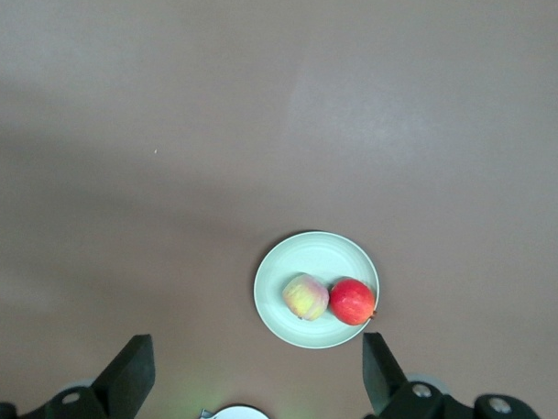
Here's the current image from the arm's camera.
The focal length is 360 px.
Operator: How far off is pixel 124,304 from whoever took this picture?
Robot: about 68.5 cm
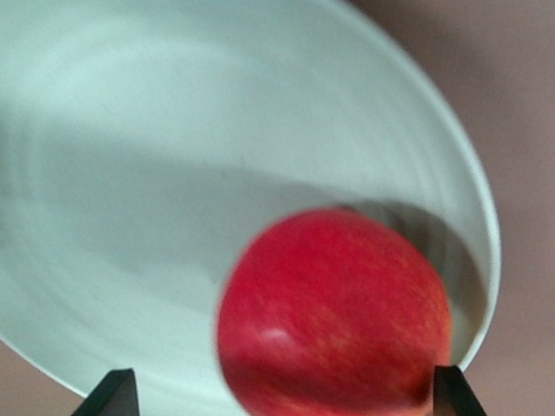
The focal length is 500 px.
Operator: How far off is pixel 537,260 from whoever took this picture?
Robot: about 17.6 cm
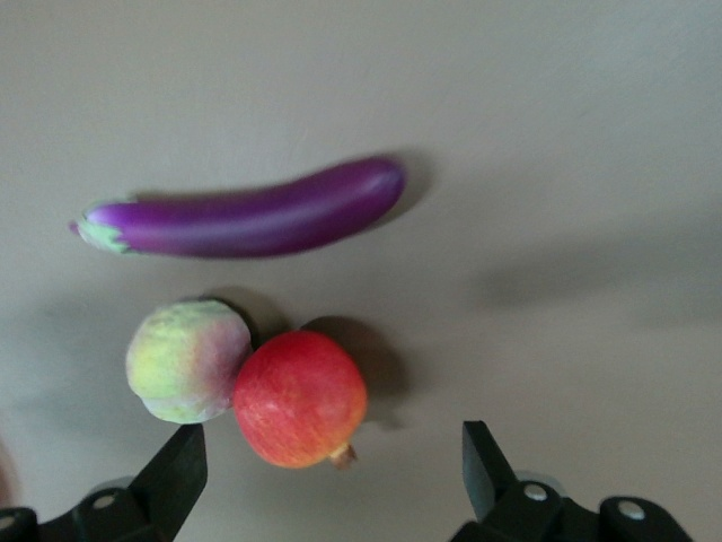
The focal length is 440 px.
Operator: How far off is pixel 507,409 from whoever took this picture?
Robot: about 25.6 cm
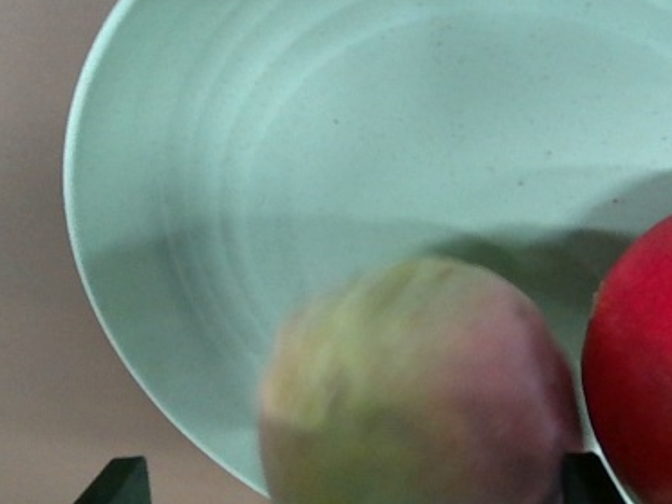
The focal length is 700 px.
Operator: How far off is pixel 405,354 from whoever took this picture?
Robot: about 14.5 cm
